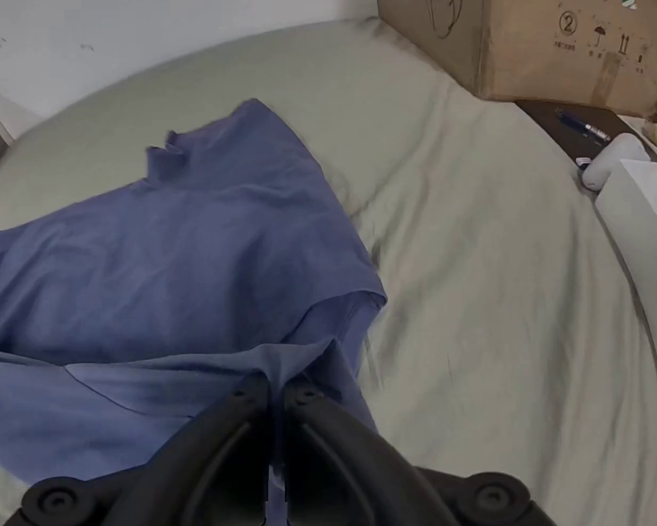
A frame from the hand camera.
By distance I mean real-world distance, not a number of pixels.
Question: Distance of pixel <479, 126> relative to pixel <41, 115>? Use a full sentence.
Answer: The distance from pixel <41, 115> to pixel <479, 126> is 140 cm.

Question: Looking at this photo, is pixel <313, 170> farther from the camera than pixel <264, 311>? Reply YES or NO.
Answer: YES.

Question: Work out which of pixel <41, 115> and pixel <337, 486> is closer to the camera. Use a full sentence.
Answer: Checking pixel <41, 115> against pixel <337, 486>, the one with less depth is pixel <337, 486>.

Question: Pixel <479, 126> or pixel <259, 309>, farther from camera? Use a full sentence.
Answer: Of pixel <479, 126> and pixel <259, 309>, the one with the larger depth is pixel <479, 126>.

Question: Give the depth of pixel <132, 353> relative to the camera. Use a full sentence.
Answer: Pixel <132, 353> has a depth from the camera of 19 cm.

